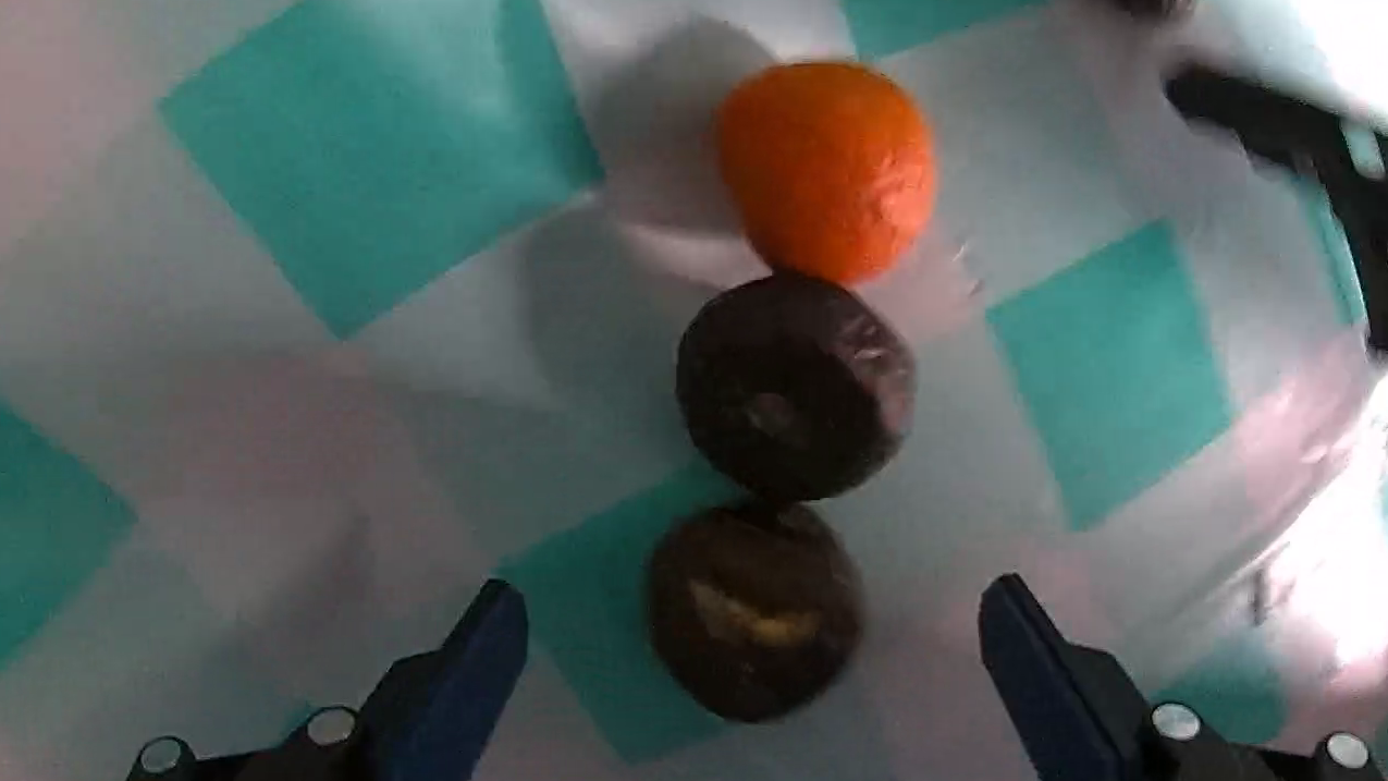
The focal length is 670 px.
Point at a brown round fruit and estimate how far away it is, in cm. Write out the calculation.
Pixel: (756, 593)
Endpoints: (665, 664), (843, 548)
Span in pixels = √((843 − 665)² + (664 − 548)²) = 212 px
Physical span ≈ 4.0 cm
Distance from the camera = focal length × physical span ÷ span in pixels = 670 × 4.0 ÷ 212 = 12.6 cm
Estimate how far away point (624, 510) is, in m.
0.12
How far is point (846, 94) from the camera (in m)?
0.10
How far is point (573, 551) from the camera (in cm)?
12.5
